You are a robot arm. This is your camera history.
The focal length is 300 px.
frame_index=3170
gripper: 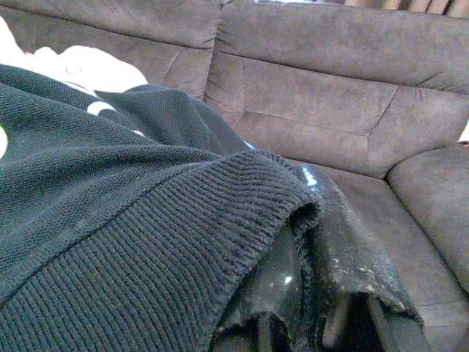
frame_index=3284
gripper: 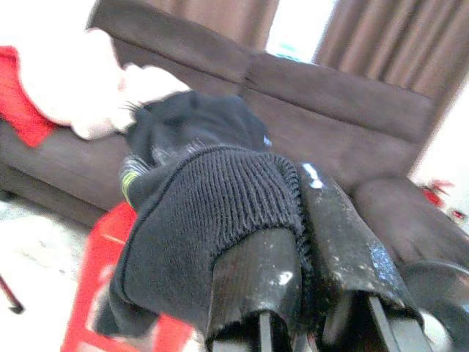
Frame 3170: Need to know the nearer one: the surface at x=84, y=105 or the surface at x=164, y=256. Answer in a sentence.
The surface at x=164, y=256 is closest.
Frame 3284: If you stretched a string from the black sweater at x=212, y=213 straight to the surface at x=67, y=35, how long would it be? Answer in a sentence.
I get 123.4 cm.
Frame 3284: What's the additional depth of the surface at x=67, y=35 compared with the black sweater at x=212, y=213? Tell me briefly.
Roughly 96.8 cm.
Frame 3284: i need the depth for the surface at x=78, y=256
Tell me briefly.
Somewhere near 113.0 cm.
